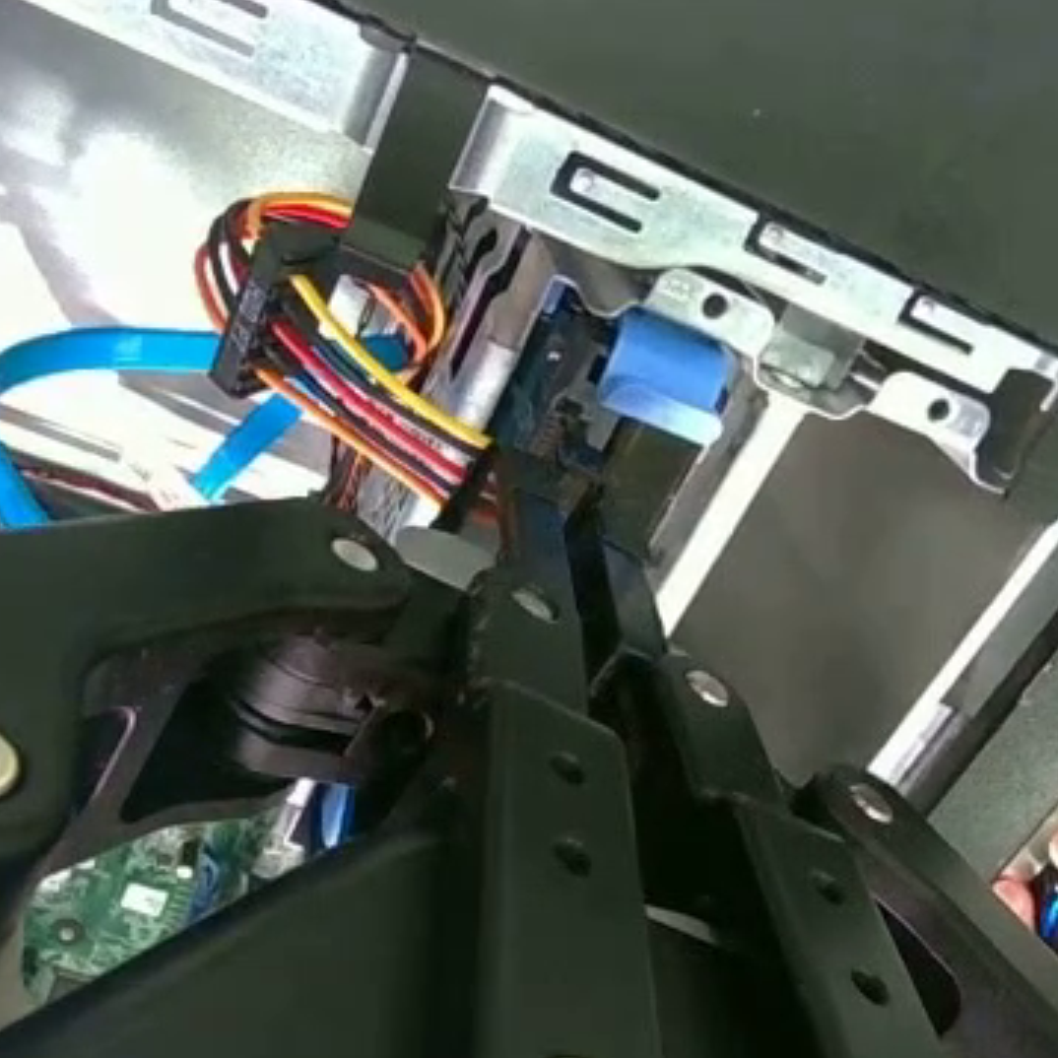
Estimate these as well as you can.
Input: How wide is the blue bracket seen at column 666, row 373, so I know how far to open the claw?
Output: 0.016 m.
